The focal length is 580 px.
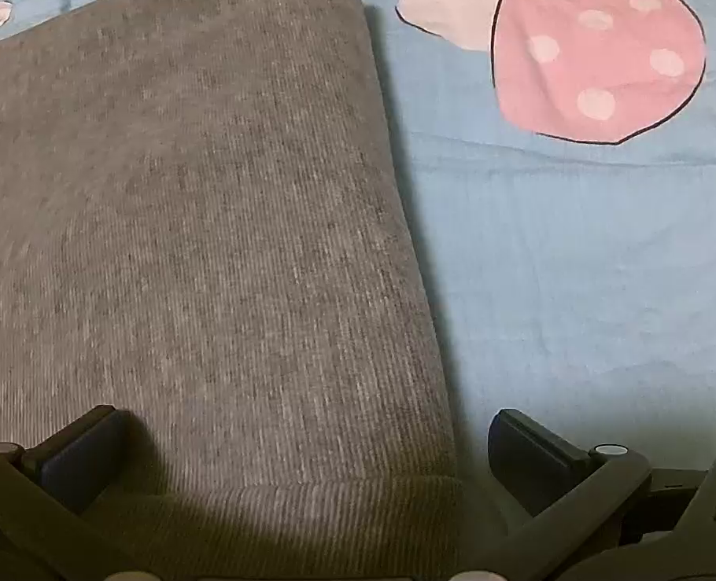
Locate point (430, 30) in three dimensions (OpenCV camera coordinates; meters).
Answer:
(0.032, -0.109, 0.228)

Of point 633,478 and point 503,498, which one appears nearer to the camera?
point 633,478

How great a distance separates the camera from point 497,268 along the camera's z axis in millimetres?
172

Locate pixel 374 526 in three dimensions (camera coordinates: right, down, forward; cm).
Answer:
(0.4, 5.3, 12.4)

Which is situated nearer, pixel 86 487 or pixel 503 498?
pixel 86 487

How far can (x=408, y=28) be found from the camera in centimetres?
23.1

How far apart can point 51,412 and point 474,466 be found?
0.386ft

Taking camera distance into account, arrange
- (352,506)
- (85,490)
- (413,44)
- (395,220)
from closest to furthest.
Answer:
(85,490) → (352,506) → (395,220) → (413,44)

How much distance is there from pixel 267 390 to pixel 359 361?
0.024 metres

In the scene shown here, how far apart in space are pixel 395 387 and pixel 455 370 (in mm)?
26

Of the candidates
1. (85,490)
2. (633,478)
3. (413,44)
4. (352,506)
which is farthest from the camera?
(413,44)

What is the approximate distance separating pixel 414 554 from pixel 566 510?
5.7cm

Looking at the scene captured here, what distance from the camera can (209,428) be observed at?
0.454 feet

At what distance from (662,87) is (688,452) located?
0.139 m

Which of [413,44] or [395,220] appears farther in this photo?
[413,44]

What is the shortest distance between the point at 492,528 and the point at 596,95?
0.516 ft

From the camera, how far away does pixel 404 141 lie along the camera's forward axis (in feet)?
0.662

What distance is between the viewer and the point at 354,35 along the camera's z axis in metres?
0.195

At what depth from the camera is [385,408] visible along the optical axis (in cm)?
13.7

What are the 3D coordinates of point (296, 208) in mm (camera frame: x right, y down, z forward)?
(-17, -23, 165)

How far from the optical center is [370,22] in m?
0.237

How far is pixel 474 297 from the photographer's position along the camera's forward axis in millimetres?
169

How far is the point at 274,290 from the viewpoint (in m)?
0.154
